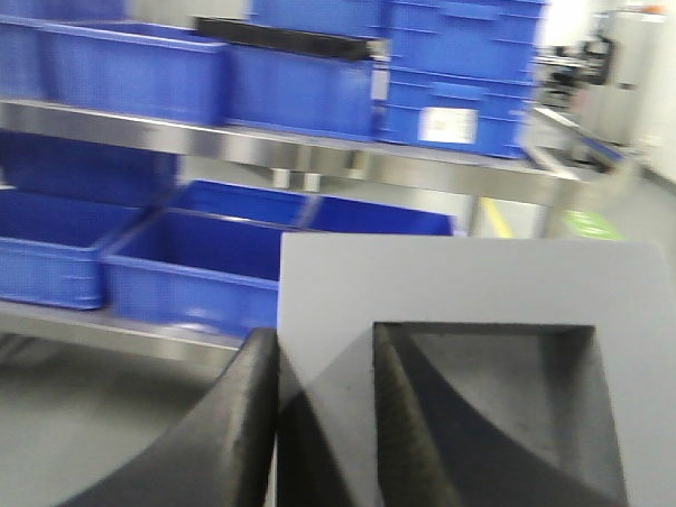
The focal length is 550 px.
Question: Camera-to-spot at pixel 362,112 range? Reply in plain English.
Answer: Relative to the camera, the spot at pixel 362,112 sits at a depth of 1166 millimeters.

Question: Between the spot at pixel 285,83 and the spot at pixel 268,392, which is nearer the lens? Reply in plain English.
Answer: Comparing the spot at pixel 268,392 with the spot at pixel 285,83, the nearer to the camera is the spot at pixel 268,392.

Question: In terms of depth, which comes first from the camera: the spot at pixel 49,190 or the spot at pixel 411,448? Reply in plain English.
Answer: Of the spot at pixel 49,190 and the spot at pixel 411,448, nearest the camera position is the spot at pixel 411,448.

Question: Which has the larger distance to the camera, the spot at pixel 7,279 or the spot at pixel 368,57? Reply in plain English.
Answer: Checking the spot at pixel 7,279 against the spot at pixel 368,57, the farther from the camera turns out to be the spot at pixel 7,279.

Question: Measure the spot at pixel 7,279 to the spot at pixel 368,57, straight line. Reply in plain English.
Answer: Between the spot at pixel 7,279 and the spot at pixel 368,57, the distance is 987 millimeters.

